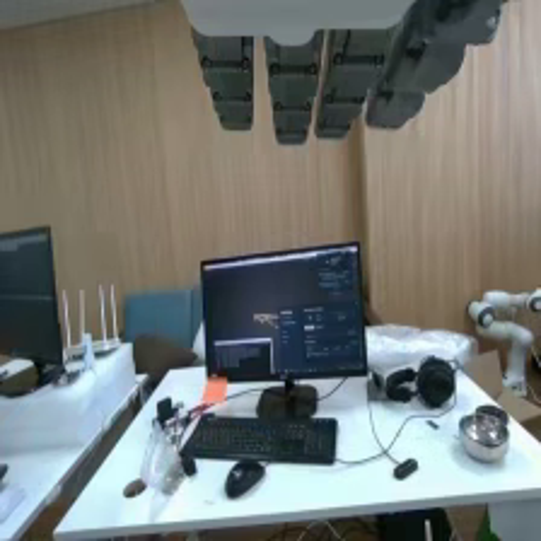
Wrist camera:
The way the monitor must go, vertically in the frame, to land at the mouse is down.
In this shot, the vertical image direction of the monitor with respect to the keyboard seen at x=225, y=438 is up.
